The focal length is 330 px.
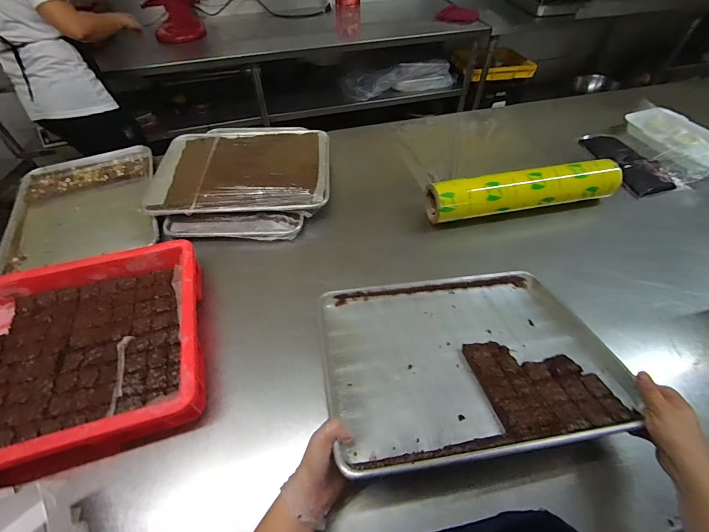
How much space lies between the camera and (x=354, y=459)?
1.353 ft

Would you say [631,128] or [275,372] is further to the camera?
[631,128]

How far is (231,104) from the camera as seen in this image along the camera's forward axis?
1.855 m

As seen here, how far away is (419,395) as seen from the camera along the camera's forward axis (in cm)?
48.2

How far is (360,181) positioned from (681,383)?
0.723 m

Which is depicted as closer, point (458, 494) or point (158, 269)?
point (458, 494)

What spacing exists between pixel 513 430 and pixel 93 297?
2.488ft

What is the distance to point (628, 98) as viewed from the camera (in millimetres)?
1155

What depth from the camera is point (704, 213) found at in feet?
2.601

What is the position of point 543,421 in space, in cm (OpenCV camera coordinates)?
(24.4, 20.1, 43.8)

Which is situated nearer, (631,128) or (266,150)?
(266,150)

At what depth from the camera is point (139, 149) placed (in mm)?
962

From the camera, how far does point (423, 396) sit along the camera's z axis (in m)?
0.482

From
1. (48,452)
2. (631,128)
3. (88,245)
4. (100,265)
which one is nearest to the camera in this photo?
(48,452)

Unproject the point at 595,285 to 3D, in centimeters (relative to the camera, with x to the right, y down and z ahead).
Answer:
(49.5, 4.0, 69.6)

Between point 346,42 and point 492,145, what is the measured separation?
159.2 cm

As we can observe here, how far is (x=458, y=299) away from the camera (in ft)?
2.099

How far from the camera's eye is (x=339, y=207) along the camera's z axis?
0.824 metres

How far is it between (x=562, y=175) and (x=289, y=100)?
1946mm

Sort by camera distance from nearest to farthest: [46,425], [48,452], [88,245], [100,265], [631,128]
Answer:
[48,452] < [46,425] < [100,265] < [88,245] < [631,128]

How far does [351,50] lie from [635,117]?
1.660 m

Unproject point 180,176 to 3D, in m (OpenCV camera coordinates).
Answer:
(-0.437, -0.226, 0.832)

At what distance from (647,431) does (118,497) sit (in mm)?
710
